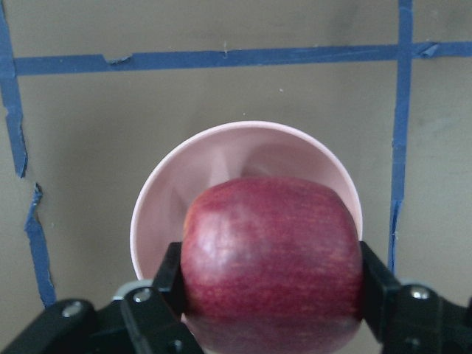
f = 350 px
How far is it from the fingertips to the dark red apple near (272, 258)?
roughly 0.050 m
